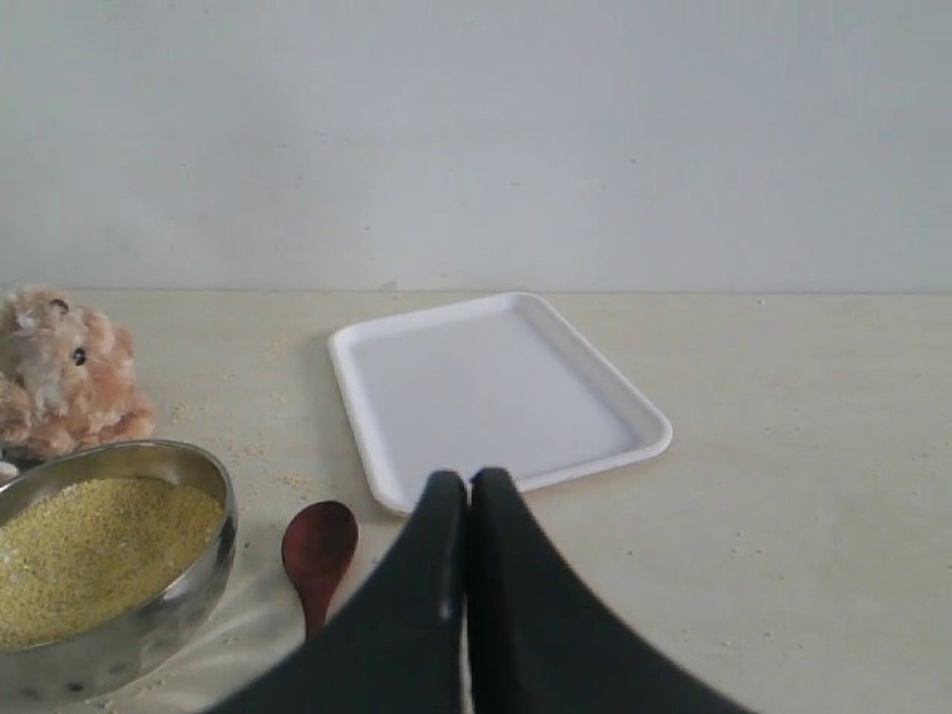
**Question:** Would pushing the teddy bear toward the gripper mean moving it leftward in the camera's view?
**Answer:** no

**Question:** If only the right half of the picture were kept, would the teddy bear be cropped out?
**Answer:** yes

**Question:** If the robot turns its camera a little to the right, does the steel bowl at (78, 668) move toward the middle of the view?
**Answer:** no

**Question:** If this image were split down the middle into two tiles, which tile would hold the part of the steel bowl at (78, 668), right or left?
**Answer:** left

